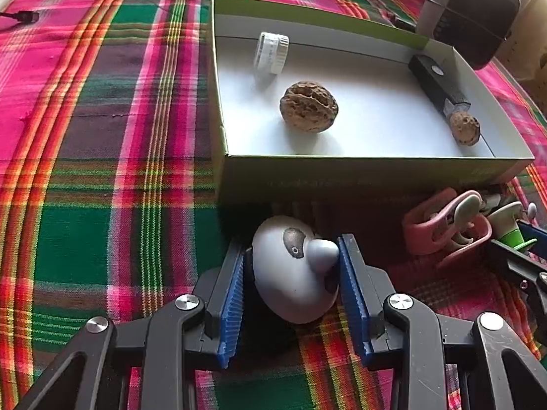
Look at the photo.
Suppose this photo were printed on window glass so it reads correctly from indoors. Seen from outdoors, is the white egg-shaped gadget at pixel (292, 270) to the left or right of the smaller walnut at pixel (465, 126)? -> right
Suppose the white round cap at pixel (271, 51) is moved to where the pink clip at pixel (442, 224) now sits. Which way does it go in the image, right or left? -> right
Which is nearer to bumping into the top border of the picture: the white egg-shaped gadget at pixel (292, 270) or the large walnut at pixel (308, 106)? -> the large walnut
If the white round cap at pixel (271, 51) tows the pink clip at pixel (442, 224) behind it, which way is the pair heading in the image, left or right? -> left
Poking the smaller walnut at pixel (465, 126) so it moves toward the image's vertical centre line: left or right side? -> right
